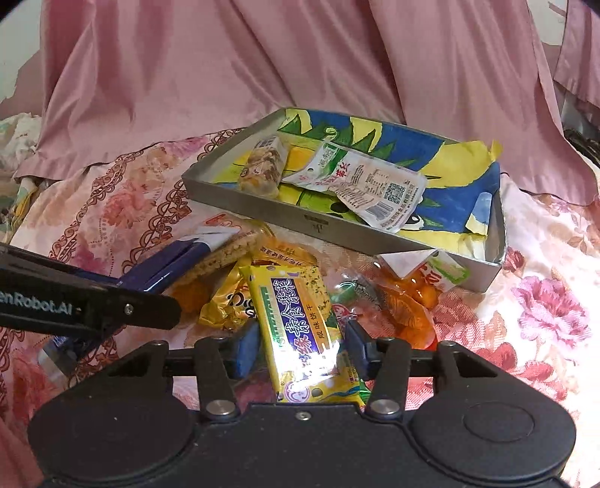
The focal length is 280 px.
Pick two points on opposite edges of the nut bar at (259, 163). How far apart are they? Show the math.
Actual size ≈ 4.5 cm
Opposite edges: (246, 160), (283, 169)
Size in pixels = √((283 − 246)² + (169 − 160)²) = 38 px
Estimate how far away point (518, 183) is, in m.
0.331
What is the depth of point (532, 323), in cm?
19.0
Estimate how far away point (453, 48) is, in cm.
33.9
